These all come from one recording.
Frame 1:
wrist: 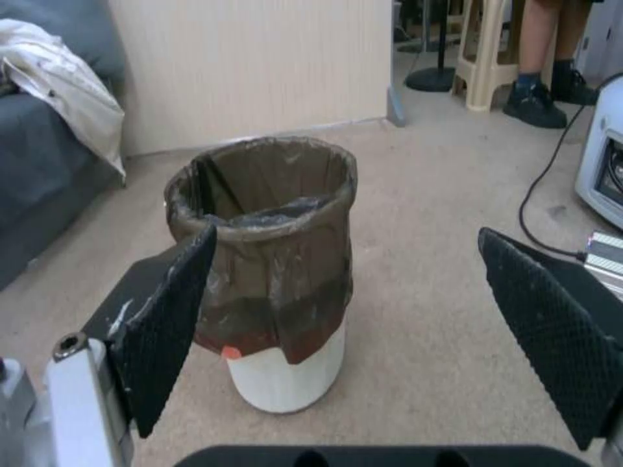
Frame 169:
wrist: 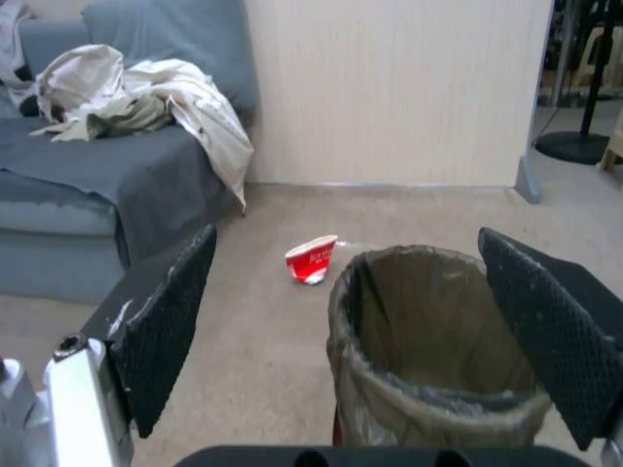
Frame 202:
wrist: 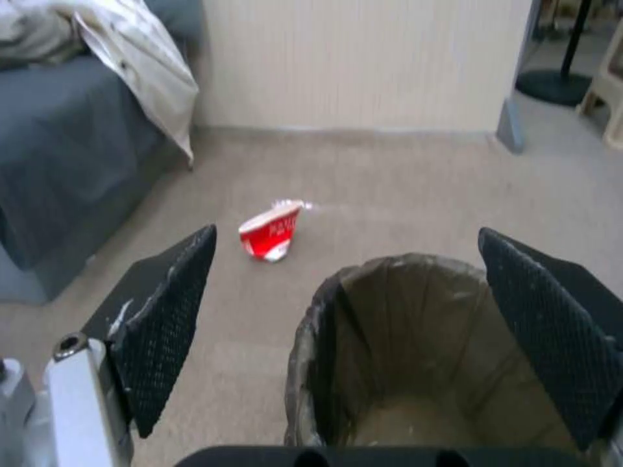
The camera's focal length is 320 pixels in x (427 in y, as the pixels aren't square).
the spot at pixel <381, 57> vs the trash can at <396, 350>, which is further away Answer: The spot at pixel <381, 57>
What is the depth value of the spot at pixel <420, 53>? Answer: 109.4cm
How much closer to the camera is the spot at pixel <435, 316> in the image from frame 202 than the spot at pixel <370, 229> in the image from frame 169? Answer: 75.2cm
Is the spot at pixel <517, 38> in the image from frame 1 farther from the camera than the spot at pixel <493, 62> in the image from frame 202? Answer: Yes
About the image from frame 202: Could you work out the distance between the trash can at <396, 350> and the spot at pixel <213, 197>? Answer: 68.7cm
